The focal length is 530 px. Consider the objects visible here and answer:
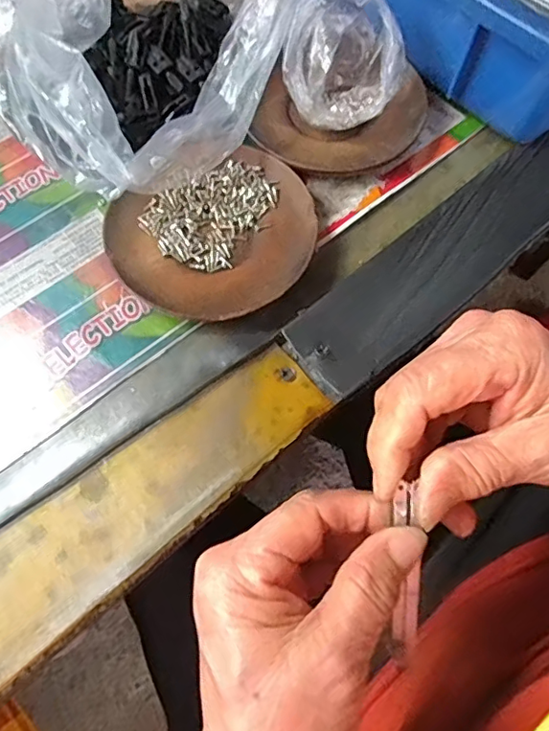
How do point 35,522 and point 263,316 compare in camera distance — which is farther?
point 263,316

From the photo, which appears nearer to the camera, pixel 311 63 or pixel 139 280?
pixel 139 280

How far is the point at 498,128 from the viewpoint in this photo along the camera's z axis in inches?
12.74

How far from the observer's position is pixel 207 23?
0.35 m

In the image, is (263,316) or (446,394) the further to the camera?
(263,316)

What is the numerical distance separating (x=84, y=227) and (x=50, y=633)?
211 mm

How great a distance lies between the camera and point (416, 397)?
0.637ft

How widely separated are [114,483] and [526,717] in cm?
21.1

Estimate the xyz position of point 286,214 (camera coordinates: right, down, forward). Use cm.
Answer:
(0.7, -8.7, 30.0)

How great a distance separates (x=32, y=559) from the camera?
249 mm

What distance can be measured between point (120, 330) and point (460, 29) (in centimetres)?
25.0

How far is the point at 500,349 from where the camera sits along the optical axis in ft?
0.63

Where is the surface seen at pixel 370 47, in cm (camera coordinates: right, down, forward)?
(6.0, -20.2, 32.4)

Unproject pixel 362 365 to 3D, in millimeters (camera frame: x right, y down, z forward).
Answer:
(44, -1, 277)

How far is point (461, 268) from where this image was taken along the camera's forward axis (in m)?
0.30

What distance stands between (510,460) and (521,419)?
16 millimetres

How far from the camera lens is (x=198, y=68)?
327 mm

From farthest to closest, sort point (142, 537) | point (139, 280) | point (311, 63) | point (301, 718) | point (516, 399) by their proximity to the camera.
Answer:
1. point (311, 63)
2. point (139, 280)
3. point (142, 537)
4. point (516, 399)
5. point (301, 718)

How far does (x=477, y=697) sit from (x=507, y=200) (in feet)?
0.87

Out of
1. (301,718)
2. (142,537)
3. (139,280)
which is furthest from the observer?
(139,280)

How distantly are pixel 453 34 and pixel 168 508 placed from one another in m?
0.30

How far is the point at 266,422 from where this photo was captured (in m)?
0.27

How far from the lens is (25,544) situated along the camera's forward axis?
25.0 cm
